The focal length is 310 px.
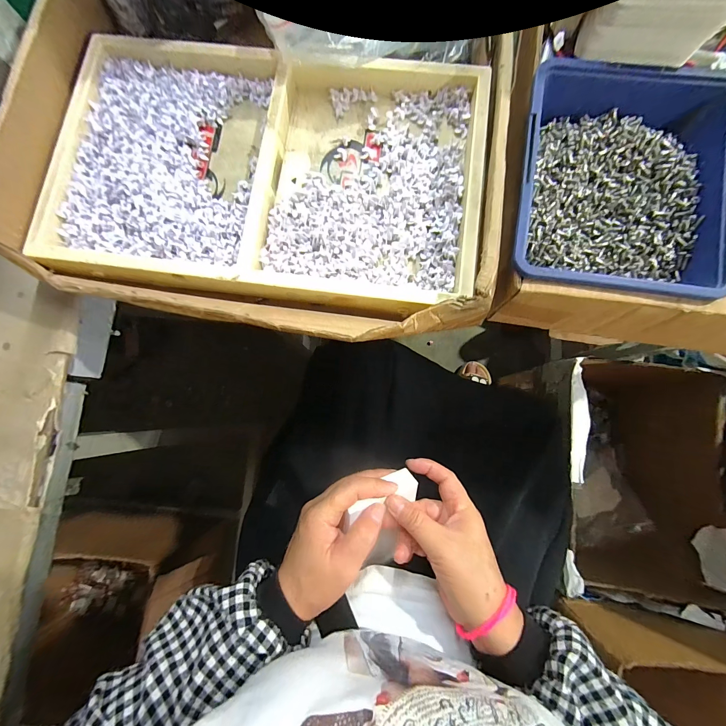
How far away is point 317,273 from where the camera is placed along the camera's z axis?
23.2cm

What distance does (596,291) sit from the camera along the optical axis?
186 mm

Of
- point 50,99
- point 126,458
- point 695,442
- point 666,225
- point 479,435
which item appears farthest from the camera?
point 126,458

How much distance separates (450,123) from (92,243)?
29.7cm

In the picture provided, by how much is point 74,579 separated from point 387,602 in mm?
1002

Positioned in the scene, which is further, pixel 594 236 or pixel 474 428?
pixel 474 428

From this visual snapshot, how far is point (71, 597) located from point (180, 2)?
121.2cm

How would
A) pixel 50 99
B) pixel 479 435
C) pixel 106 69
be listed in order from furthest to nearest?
pixel 479 435
pixel 106 69
pixel 50 99

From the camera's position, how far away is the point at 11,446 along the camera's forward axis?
0.774 feet

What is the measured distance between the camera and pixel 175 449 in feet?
3.269

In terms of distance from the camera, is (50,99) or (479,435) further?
(479,435)

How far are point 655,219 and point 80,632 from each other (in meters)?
1.359

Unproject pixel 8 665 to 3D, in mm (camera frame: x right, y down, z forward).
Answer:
(-247, 212, 218)

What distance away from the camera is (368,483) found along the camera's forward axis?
263mm

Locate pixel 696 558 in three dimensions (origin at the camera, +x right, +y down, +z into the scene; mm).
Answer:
(624, 366, 586)

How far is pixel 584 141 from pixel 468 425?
0.377 m

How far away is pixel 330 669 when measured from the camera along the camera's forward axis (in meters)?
0.194

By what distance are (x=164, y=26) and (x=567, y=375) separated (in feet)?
2.399

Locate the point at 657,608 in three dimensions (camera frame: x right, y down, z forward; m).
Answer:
(0.503, 0.419, 0.534)

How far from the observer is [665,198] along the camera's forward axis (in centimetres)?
20.0

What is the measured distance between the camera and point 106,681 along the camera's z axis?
0.759ft

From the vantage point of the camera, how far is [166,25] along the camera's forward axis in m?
0.264

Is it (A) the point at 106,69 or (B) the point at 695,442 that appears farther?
(B) the point at 695,442
